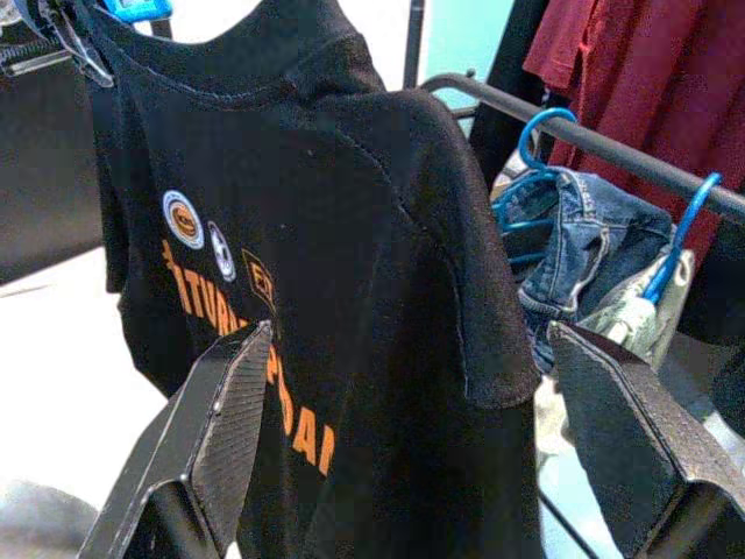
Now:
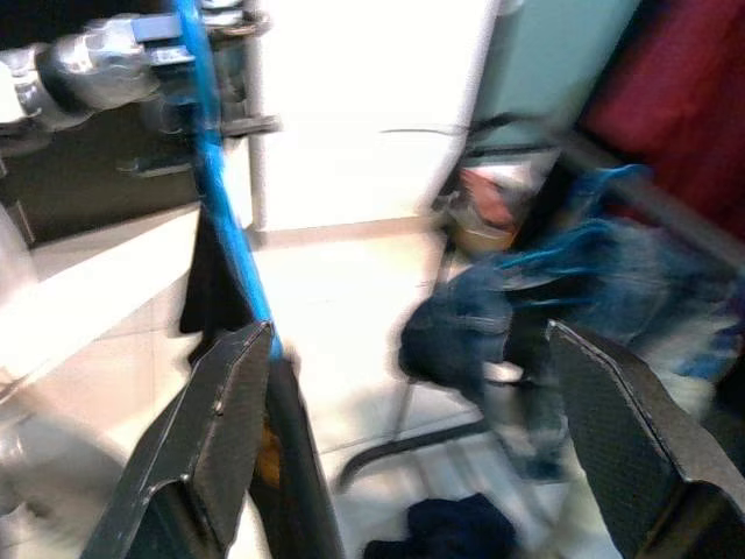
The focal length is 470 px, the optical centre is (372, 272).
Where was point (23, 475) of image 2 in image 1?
out of view
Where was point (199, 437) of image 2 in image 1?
on the gripper
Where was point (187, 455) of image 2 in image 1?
on the gripper
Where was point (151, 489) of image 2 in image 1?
on the gripper
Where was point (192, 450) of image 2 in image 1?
on the gripper
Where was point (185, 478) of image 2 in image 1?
on the gripper
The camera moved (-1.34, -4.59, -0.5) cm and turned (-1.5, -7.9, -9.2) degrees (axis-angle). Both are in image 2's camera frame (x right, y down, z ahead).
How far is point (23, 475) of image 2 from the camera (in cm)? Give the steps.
Match in image 1: out of view, so can't triangulate
Depth ≈ 45.4 cm
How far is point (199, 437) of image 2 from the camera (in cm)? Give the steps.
Match in image 1: it moves with the camera, so can't triangulate
Depth ≈ 7.1 cm
